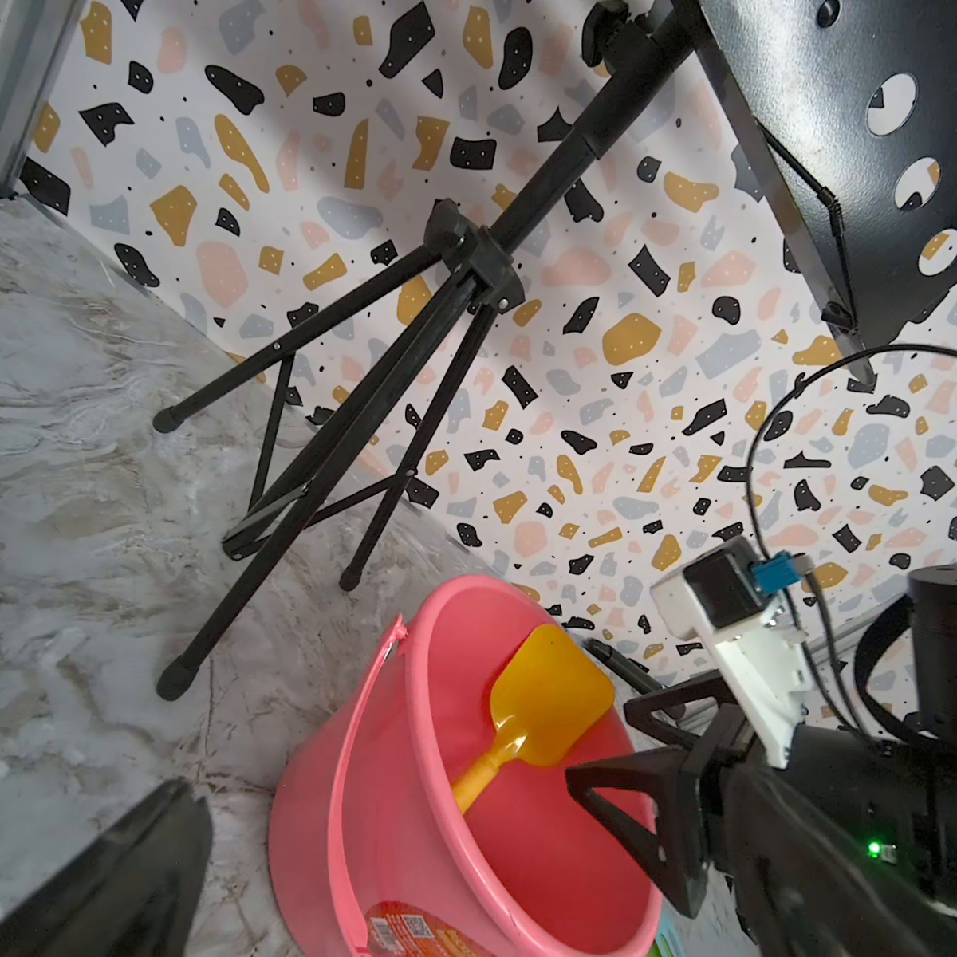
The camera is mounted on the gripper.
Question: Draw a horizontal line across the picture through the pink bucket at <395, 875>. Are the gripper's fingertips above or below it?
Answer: above

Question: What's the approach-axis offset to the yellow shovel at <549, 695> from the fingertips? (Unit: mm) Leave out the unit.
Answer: 223

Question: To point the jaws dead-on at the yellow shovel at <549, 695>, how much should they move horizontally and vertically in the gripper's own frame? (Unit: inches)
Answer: right 2; down 8

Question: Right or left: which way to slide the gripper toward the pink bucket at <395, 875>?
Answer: left

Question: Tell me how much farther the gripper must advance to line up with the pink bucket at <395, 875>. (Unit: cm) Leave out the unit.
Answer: 9

